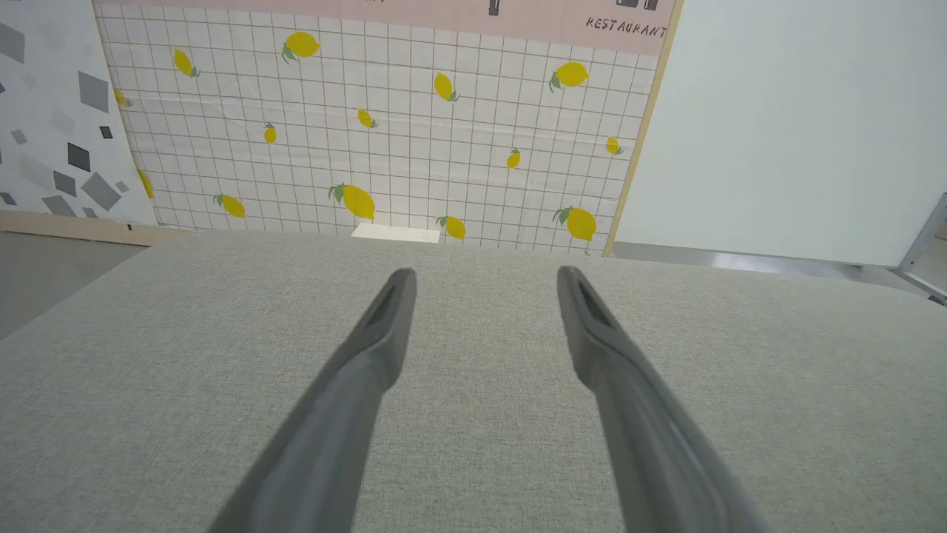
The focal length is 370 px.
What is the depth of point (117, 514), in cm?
17.3
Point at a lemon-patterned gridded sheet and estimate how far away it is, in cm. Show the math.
Position in the image: (320, 124)
Opposite edges: (122, 113), (633, 147)
Span in the image = sqrt((633 - 122)^2 + (147 - 113)^2) = 512 px
Actual span ≈ 125.9 cm
Distance from the camera = focal length * actual span / span in the image = 370 * 125.9 / 512 = 91.0 cm
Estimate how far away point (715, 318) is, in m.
0.363
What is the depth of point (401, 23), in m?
0.769
